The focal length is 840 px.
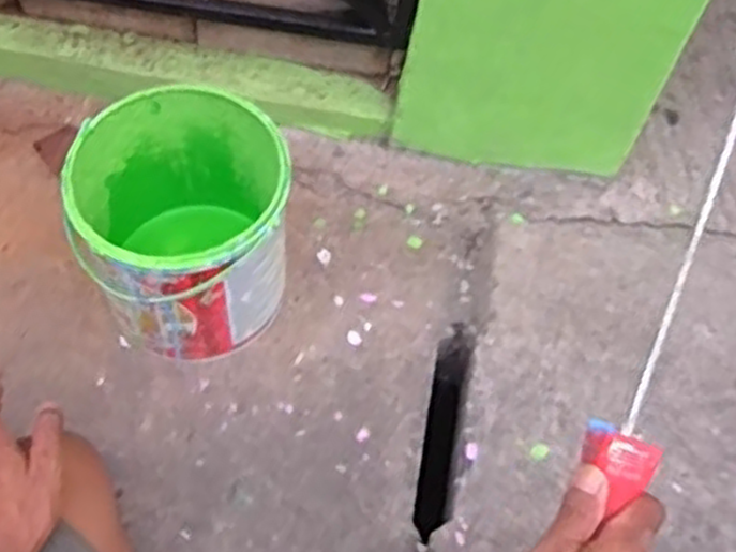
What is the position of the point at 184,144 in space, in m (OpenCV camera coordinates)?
(-0.176, -0.126, 0.784)

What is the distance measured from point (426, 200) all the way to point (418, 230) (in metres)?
0.036

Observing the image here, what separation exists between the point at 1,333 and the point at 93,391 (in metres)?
0.115

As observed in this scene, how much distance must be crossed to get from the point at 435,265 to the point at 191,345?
0.265m

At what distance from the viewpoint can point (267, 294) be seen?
739 mm

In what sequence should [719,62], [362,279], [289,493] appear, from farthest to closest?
[719,62], [362,279], [289,493]

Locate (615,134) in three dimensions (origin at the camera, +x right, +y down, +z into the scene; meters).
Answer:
(0.227, -0.136, 0.843)

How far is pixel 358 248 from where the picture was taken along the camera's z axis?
2.861 ft

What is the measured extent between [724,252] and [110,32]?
68.2 cm

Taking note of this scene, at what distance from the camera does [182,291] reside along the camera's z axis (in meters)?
0.660

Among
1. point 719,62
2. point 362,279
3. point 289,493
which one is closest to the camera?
point 289,493

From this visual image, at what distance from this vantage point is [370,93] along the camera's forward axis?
2.995ft

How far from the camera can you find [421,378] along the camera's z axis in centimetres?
80.4

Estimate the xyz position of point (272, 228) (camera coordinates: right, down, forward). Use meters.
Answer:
(-0.076, -0.037, 0.656)

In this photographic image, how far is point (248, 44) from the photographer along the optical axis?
91.1 cm

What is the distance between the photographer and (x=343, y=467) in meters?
0.754

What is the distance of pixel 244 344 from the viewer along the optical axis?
2.638 ft

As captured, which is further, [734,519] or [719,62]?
[719,62]

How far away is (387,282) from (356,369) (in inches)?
3.95

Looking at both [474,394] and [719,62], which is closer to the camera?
[474,394]

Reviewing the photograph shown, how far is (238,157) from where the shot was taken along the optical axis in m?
0.788

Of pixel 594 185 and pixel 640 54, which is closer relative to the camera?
pixel 640 54

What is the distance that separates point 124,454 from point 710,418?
1.678 ft
